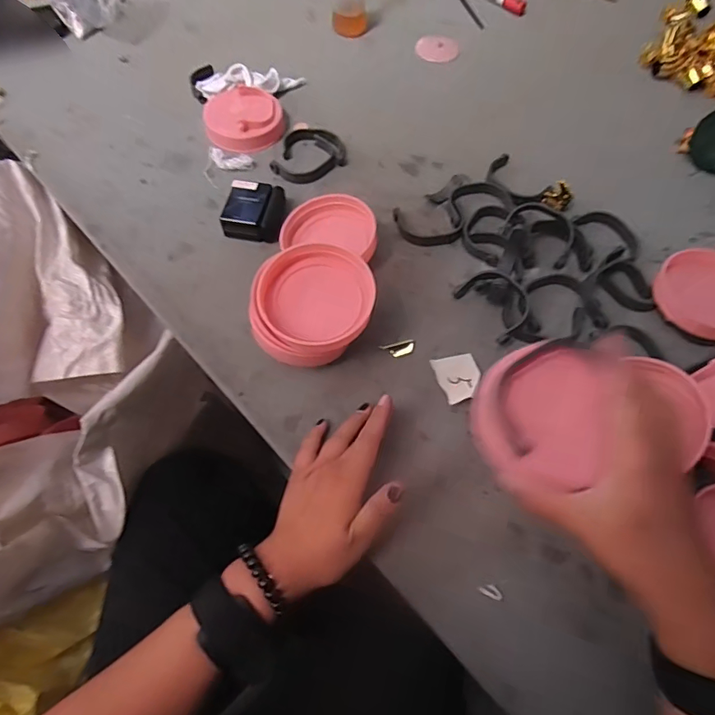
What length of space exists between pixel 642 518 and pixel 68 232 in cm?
63.2

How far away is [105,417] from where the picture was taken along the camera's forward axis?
48.9 centimetres

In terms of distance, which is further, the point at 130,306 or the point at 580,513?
the point at 130,306

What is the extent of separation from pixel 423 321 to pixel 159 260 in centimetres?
28.0

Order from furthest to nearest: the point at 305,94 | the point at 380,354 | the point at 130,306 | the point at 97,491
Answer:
1. the point at 305,94
2. the point at 130,306
3. the point at 97,491
4. the point at 380,354

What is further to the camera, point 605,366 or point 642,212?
point 642,212

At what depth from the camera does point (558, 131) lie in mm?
583

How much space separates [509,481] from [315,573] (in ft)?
0.468

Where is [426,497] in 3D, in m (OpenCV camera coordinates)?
(0.056, 0.113, 0.375)

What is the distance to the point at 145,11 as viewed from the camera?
66.9 centimetres

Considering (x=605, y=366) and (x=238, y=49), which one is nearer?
(x=605, y=366)

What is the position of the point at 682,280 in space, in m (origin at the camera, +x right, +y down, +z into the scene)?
(0.318, -0.075, 0.455)

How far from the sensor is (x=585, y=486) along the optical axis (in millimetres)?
270

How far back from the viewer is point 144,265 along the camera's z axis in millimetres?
480

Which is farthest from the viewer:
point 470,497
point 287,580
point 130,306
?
point 130,306

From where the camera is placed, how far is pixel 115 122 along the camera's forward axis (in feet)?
1.882

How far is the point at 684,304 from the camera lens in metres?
0.452

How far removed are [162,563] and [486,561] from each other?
35.5cm

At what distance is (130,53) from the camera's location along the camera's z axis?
0.630m

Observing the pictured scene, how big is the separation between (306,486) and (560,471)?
18.1 centimetres

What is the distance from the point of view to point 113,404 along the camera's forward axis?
49.7 centimetres

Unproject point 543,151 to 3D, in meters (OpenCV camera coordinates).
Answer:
(0.227, -0.251, 0.568)

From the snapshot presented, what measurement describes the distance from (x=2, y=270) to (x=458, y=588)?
0.568 metres
